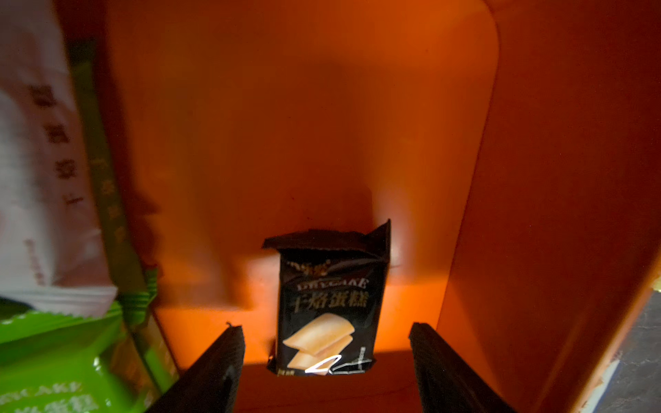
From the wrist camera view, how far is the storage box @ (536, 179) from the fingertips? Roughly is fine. Around 0.09 m.
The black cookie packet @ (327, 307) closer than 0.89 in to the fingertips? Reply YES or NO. YES.
